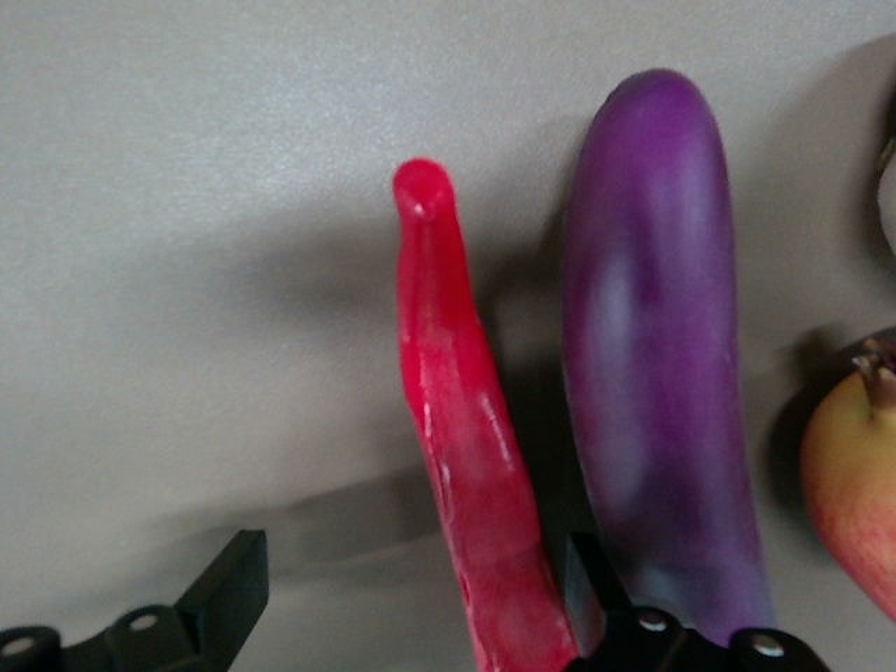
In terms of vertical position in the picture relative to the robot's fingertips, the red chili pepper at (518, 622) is further down.
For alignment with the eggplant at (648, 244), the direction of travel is right.
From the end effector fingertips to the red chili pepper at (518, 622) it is 4 centimetres.
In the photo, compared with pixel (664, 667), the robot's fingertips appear higher.
